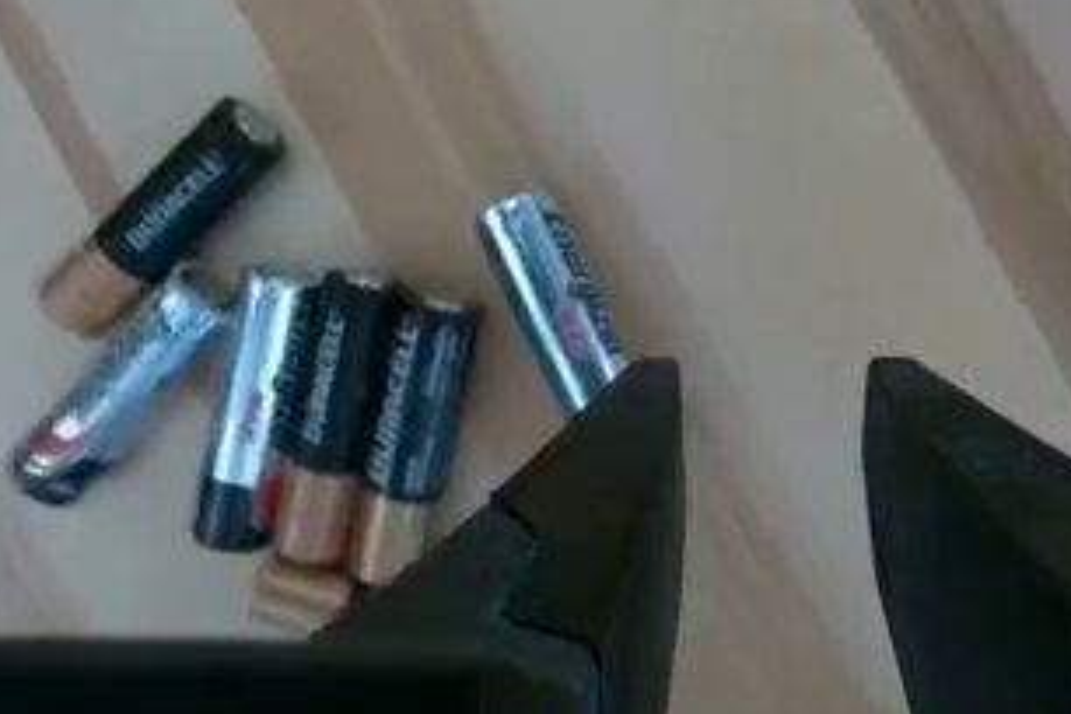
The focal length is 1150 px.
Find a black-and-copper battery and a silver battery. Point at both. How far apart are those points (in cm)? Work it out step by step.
Black-and-copper battery: pixel (358, 299), depth ~ 18.5 cm
Silver battery: pixel (530, 246), depth ~ 18.1 cm
Difference in the image plane ~ 2.9 cm
Depth difference = 18.5 - 18.1 = 0.4 cm
Straight-line distance = sqrt(difference in the image plane**2 + depth difference**2) = sqrt(2.9**2 + 0.4**2) = 2.9 cm
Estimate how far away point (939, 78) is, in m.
0.18
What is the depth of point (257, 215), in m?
0.20
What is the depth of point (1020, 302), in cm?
18.0
